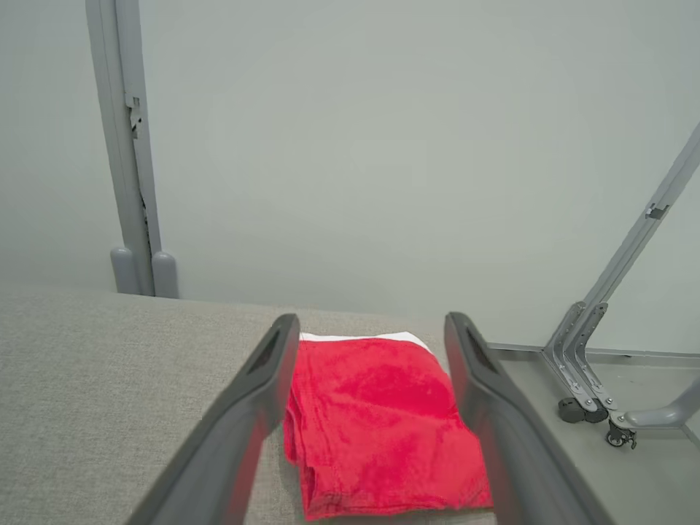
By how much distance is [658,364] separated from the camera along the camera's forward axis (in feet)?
3.28

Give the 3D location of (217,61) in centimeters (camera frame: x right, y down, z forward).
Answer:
(-19.0, -28.9, 54.6)

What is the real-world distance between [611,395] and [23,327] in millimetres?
1154

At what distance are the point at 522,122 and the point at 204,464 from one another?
70.0 centimetres

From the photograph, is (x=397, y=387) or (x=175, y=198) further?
(x=175, y=198)

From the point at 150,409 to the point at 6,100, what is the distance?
0.57 meters

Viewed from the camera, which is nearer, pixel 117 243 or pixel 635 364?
pixel 117 243

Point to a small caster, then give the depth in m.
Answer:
(596, 415), 0.793 m

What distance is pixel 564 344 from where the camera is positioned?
2.964ft

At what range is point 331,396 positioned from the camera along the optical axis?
0.25 meters

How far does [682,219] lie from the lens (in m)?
0.74

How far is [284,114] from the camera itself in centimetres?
58.7

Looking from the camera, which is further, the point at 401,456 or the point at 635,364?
the point at 635,364

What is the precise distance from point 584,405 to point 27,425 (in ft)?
3.24

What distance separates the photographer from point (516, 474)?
59 millimetres

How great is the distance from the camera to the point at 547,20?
21.51 inches

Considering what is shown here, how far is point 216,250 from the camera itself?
69.7 centimetres

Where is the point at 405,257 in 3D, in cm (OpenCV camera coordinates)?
(11.3, -1.1, 73.8)
